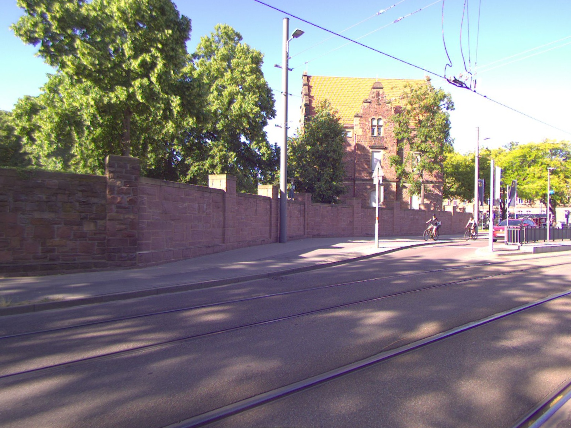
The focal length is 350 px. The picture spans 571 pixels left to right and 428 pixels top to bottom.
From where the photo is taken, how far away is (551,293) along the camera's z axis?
7.31 meters

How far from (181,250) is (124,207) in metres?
2.33

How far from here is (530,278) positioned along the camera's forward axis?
9055 millimetres

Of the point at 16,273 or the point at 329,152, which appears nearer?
the point at 16,273

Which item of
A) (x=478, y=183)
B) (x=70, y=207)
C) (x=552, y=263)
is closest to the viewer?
(x=70, y=207)

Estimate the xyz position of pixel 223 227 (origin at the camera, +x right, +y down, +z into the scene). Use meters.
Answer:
(-2.26, 0.45, 12.88)

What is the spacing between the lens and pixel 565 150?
49199 millimetres

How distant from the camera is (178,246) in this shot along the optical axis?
1056 centimetres

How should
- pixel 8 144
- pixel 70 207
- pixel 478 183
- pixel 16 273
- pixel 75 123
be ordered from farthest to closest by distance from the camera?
pixel 8 144, pixel 478 183, pixel 75 123, pixel 70 207, pixel 16 273

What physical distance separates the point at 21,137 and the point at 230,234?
12.0 metres

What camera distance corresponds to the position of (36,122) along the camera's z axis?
16.0 m

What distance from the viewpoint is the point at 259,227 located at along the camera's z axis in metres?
15.8

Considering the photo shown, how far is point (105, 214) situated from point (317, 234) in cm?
1482

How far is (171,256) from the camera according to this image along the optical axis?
1027 cm

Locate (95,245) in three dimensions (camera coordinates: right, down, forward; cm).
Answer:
(-472, 76, 872)

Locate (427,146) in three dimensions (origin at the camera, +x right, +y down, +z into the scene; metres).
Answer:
(14.78, -6.72, 36.59)

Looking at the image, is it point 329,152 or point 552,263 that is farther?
point 329,152

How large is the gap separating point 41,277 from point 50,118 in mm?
9921

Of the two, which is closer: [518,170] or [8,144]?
[518,170]

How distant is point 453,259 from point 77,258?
1185 cm

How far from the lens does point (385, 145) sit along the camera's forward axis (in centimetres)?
4353

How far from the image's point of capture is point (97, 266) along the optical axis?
8654mm

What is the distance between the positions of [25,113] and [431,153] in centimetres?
3391
